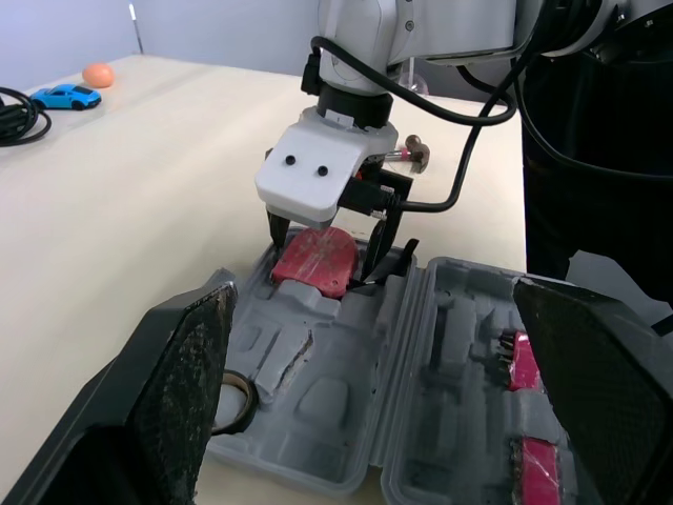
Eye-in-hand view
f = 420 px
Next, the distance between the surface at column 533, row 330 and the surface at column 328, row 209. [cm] ~13.6 cm
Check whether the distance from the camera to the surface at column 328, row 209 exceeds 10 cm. Yes
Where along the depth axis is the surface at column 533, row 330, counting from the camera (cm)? ~9.6 cm
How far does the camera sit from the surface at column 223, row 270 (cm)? ~30.4 cm
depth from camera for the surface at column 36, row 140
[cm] ~52.2 cm
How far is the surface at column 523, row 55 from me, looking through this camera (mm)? ~214 mm
